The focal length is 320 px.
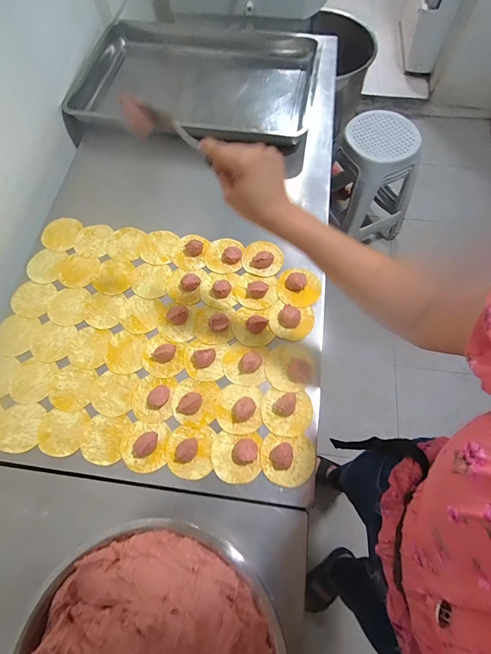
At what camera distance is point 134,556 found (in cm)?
35.5

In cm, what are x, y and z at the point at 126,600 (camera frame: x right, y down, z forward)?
(-12.4, 28.3, 33.5)

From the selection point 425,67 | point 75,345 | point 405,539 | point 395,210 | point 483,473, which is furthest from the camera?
point 425,67

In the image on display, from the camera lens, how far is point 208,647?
12.29 inches

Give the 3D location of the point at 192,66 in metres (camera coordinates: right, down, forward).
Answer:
(-0.163, -0.808, 1.002)

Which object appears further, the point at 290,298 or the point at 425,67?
the point at 425,67

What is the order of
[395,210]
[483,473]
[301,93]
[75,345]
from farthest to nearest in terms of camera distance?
[395,210], [301,93], [75,345], [483,473]

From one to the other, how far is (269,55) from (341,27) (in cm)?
67.0

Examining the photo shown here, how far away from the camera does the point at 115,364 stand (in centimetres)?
56.9

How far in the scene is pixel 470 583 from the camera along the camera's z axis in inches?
8.42

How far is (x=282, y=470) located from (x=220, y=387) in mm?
164

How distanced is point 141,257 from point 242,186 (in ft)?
1.199

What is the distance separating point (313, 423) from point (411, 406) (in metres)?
0.968

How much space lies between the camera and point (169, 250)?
66.4cm

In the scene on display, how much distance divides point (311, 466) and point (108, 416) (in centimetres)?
33.7

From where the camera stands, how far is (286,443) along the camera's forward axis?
1.654 feet

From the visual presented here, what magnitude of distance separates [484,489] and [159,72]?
4.205ft

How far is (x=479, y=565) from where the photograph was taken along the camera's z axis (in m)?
0.205

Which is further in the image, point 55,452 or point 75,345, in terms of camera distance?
point 75,345

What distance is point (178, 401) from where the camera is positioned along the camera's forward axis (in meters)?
0.541

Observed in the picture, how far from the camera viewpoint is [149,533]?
14.73 inches

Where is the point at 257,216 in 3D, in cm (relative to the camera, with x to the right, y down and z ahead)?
(1.4, -12.8, 37.5)

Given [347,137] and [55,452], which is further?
[347,137]
